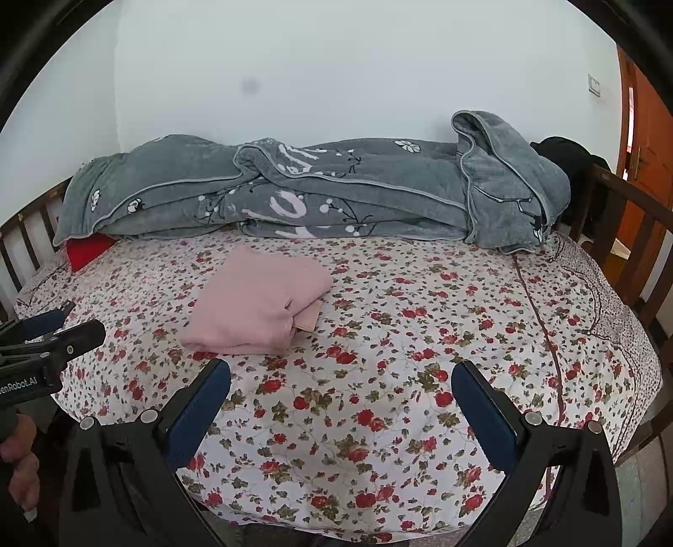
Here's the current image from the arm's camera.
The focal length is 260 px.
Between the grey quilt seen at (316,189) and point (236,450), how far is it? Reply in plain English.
About 0.576 meters apart.

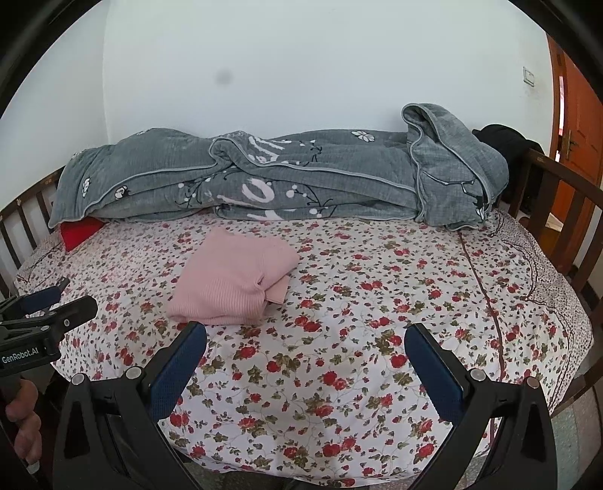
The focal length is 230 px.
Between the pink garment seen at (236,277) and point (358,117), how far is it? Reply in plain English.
About 0.782 meters apart.

